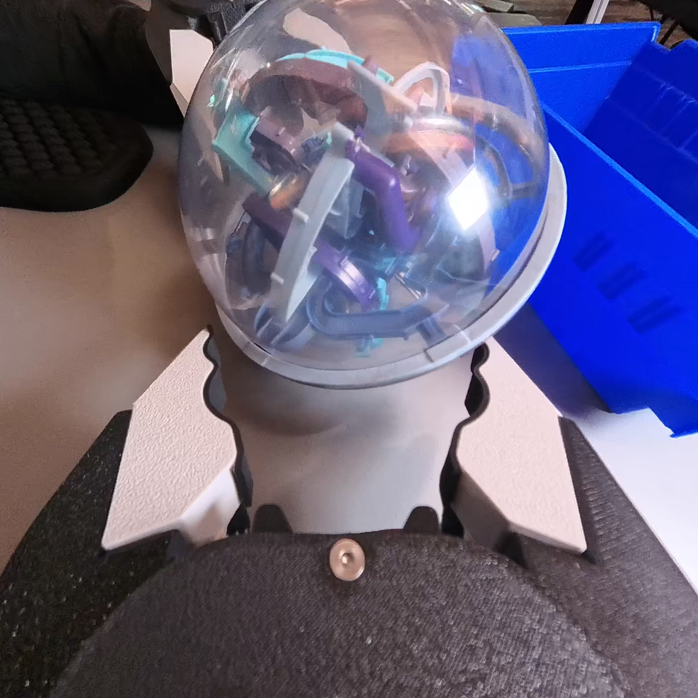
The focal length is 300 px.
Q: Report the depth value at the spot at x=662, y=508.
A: approx. 17.2 centimetres
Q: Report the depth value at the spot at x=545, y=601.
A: approx. 4.5 centimetres
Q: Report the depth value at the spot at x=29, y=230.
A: approx. 23.2 centimetres
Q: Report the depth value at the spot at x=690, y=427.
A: approx. 15.6 centimetres
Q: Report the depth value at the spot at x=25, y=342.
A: approx. 18.9 centimetres
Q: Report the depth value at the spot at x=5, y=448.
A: approx. 16.0 centimetres
